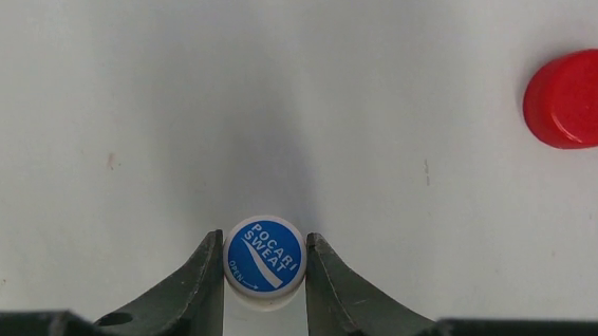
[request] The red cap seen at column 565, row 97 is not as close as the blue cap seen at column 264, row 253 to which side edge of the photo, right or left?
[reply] left
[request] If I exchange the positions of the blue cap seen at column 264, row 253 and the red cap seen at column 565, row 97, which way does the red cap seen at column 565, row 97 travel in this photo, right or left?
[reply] left
